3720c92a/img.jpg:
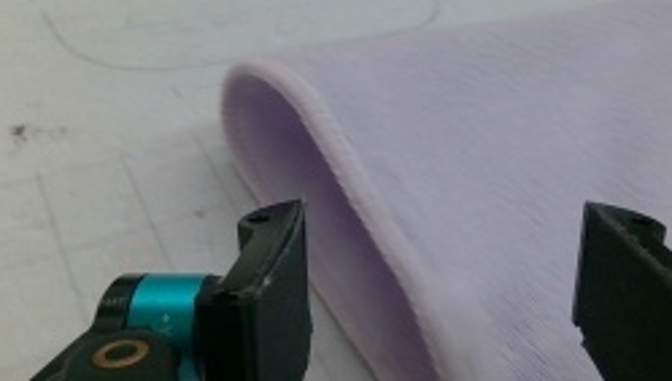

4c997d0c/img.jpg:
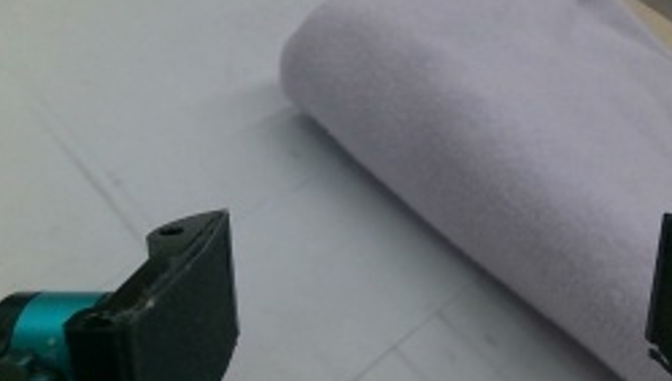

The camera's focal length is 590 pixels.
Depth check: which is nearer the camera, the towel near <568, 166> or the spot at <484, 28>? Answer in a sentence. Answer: Of the towel near <568, 166> and the spot at <484, 28>, the camera is closer to the towel near <568, 166>.
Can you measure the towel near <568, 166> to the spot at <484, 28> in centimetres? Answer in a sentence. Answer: Measured point to point, the towel near <568, 166> and the spot at <484, 28> are 7.1 cm apart.
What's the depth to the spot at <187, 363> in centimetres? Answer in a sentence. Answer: From where the picture was taken, the spot at <187, 363> is about 7.9 cm away.
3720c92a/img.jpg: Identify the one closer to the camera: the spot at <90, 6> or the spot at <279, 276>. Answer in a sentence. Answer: In the depth comparison of the spot at <90, 6> and the spot at <279, 276>, the closer one is the spot at <279, 276>.
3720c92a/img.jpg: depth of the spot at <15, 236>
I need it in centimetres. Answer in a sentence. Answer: The spot at <15, 236> is at a depth of 13.6 cm.
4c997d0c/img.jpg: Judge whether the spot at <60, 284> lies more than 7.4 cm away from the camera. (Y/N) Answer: Y.
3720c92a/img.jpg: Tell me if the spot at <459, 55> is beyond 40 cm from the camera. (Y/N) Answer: N.
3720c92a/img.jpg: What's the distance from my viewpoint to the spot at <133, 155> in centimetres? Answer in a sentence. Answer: Seen from the camera, the spot at <133, 155> lies at a depth of 15.8 cm.
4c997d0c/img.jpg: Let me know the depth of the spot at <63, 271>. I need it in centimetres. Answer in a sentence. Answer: The camera depth at the spot at <63, 271> is 15.3 cm.
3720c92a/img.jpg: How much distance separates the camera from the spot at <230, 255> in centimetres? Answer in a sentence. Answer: Seen from the camera, the spot at <230, 255> lies at a depth of 14.1 cm.
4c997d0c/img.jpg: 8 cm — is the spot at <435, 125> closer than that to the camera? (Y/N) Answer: N.
